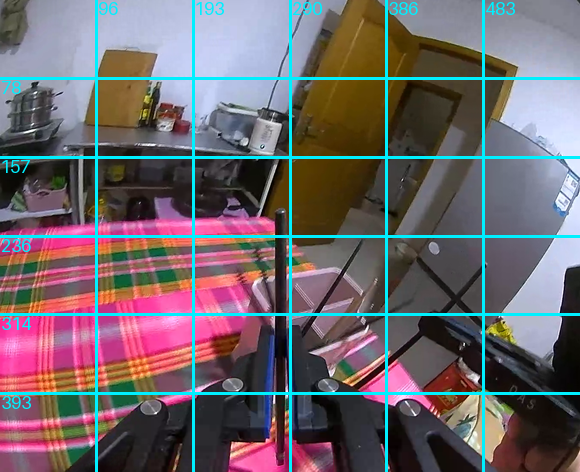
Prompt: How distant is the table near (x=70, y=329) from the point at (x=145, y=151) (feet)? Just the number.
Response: 4.2

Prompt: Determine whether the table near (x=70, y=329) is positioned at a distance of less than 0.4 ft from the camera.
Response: No

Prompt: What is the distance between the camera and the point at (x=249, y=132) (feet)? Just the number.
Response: 4.8

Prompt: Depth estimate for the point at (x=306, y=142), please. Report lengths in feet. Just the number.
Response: 5.1

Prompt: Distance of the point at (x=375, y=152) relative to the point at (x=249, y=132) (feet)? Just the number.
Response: 3.5

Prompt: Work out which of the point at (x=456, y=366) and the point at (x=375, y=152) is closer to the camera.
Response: point at (x=456, y=366)

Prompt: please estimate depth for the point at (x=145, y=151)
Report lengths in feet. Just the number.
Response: 4.2

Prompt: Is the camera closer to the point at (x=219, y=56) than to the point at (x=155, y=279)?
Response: No

